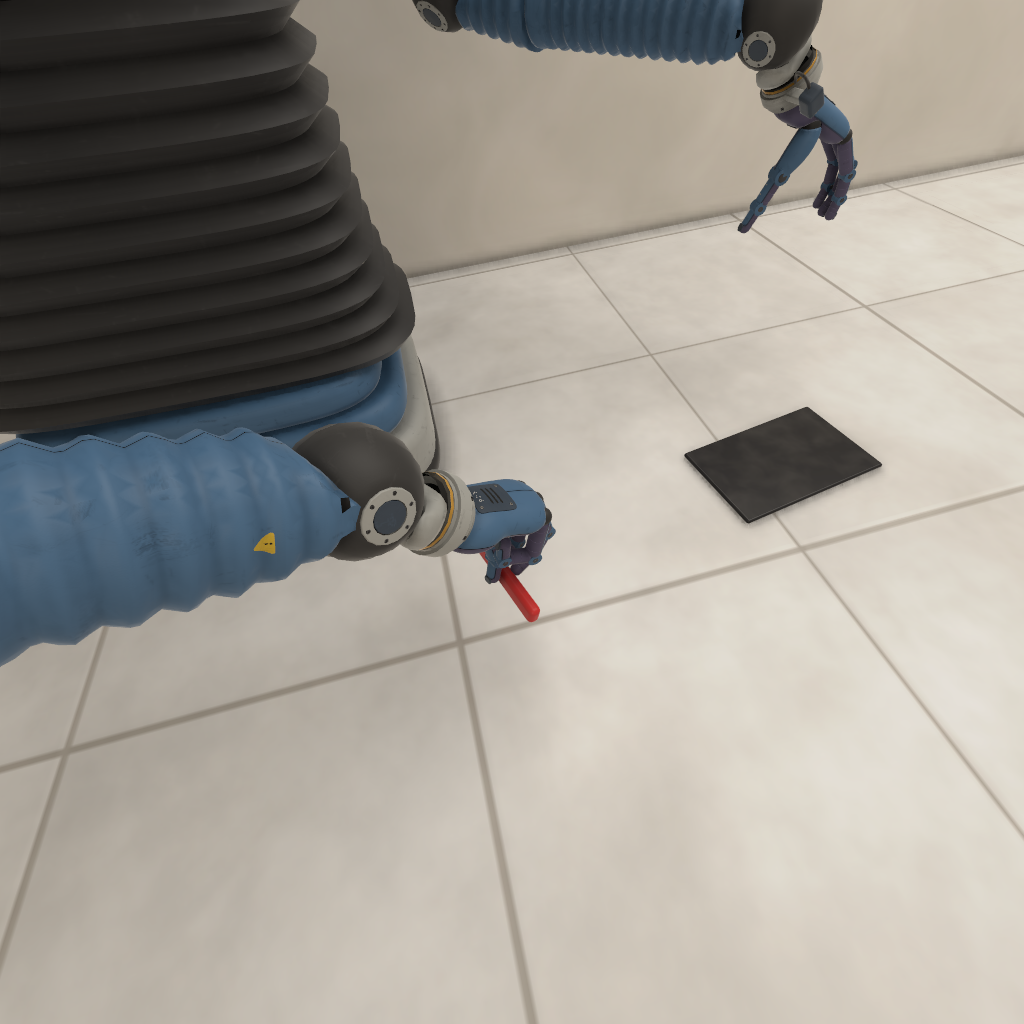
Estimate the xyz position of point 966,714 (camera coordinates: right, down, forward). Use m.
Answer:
(0.510, 0.227, 0.505)

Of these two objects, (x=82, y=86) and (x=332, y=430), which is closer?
(x=332, y=430)

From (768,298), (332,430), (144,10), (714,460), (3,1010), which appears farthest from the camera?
(768,298)

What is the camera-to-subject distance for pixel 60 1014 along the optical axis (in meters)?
0.42

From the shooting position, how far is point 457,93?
96.6 centimetres

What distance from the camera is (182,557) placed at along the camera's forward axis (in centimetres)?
18.8

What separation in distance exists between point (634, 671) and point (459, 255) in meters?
1.15

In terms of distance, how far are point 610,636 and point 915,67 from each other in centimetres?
166.7

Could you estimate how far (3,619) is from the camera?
0.512 ft

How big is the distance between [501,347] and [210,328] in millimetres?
613

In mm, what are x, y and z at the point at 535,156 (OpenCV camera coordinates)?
(57, -859, 1088)

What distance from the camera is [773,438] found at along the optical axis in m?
0.77

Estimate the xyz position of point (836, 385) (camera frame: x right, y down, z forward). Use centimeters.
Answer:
(60.8, -23.7, 84.3)

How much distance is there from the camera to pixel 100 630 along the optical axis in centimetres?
65.3

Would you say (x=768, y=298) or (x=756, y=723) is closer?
(x=756, y=723)

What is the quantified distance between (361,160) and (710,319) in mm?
861

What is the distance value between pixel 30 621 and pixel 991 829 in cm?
75.7

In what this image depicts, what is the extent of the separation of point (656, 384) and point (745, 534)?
0.36 m

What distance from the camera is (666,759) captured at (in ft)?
1.64

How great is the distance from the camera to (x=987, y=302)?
961 mm

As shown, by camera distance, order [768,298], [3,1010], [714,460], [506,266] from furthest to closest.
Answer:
[506,266] → [768,298] → [714,460] → [3,1010]

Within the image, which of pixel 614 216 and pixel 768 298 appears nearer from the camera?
pixel 768 298

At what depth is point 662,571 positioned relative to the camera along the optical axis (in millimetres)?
640
